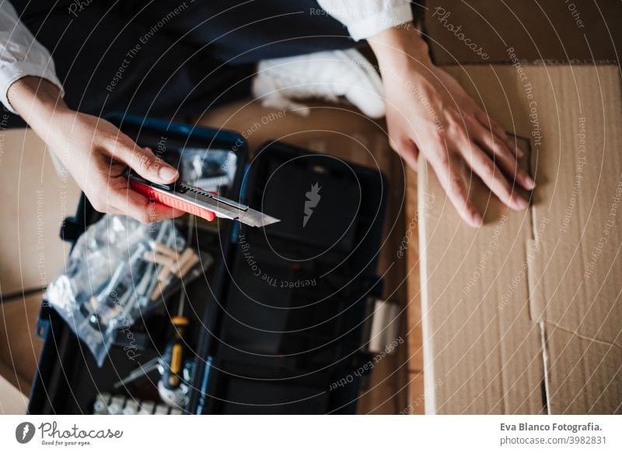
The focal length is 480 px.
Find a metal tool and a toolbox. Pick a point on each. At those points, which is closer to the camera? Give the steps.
Metal tool: at (198, 201), depth ≈ 41.2 cm
Toolbox: at (249, 293), depth ≈ 51.7 cm
Compare the depths: 41.2 < 51.7
Answer: metal tool
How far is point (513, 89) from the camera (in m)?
0.484
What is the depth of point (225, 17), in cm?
49.4
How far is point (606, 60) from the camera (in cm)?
48.7
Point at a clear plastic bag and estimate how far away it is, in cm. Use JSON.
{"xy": [120, 277], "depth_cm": 52.9}
